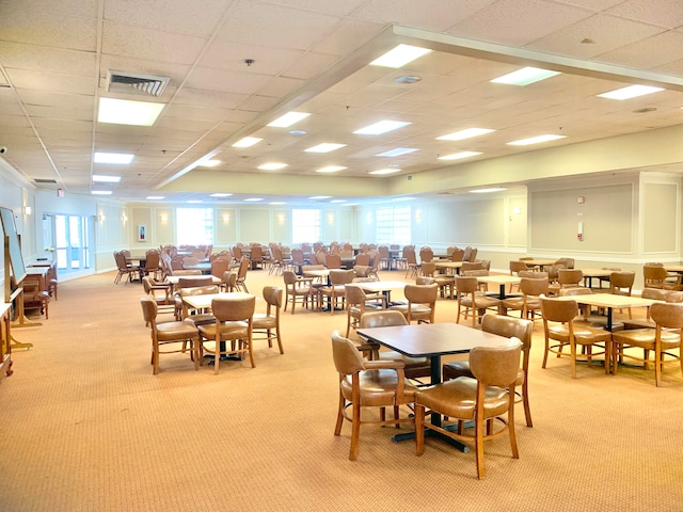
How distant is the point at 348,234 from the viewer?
26.1 metres

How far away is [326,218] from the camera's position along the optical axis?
83.8 ft

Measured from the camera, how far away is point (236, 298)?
567cm

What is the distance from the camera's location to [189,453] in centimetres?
351

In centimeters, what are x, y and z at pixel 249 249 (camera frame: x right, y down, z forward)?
(-365, -27, 2073)

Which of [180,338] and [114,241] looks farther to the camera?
[114,241]

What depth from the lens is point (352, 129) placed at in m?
8.52

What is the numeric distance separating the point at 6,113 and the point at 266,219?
18494 millimetres

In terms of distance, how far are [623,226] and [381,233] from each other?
43.9 ft

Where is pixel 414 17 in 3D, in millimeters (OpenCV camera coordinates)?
(488, -1591, 3500)

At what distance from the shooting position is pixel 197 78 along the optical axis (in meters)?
4.77

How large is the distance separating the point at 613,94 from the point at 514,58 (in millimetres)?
3149

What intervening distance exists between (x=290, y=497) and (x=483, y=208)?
1529cm

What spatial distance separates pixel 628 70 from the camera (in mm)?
4750

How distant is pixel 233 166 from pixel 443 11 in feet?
34.5

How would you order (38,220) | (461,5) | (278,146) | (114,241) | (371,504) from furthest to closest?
(114,241)
(38,220)
(278,146)
(461,5)
(371,504)

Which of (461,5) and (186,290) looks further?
(186,290)

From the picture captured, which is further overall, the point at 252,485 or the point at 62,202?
the point at 62,202

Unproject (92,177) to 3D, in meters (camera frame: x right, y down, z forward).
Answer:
(-5.81, -1.83, 12.24)

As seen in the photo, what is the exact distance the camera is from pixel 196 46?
13.0ft

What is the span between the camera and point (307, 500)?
2.88m

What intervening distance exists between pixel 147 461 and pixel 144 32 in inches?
114

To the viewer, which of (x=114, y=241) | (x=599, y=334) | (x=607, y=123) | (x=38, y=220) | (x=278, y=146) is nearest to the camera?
(x=599, y=334)
